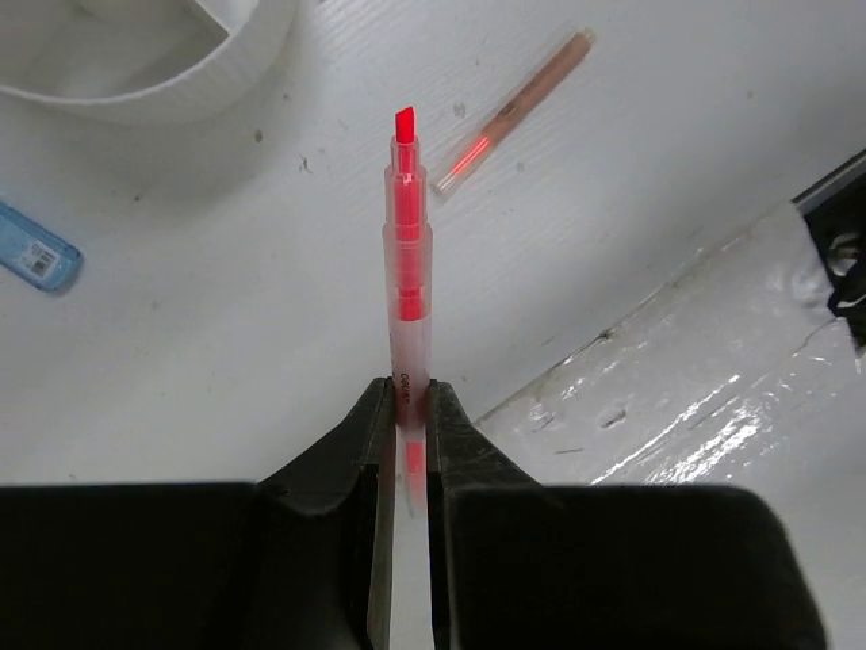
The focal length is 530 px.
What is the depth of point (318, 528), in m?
0.044
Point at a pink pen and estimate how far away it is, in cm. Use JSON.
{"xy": [407, 233], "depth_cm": 10.4}
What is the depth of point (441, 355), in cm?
31.9
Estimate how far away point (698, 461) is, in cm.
36.6
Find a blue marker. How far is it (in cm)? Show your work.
Position in the image: (34, 253)
Endpoints: (16, 273), (44, 229)
Size in the image = √((44 - 16)² + (273 - 229)²) = 52 px
True size ≈ 2.6 cm
Distance from the camera = focal length × true size / size in the image = 530 × 2.6 / 52 = 26.5 cm
